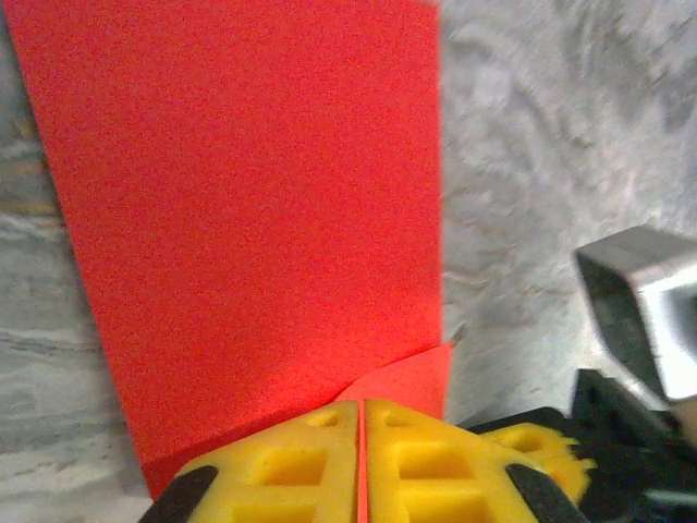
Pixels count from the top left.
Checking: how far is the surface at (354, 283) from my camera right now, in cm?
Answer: Approximately 11.8 cm.
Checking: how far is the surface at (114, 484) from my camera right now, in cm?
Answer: Approximately 8.3 cm.
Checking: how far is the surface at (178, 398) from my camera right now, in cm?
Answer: Approximately 8.9 cm.
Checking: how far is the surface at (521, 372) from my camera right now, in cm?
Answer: Approximately 20.3 cm.
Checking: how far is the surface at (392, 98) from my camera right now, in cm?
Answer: Approximately 11.6 cm.
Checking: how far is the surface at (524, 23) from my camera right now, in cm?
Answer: Approximately 15.3 cm.
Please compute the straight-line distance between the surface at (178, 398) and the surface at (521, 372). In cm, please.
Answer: Approximately 16.5 cm.
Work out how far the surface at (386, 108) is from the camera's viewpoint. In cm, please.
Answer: Approximately 11.5 cm.
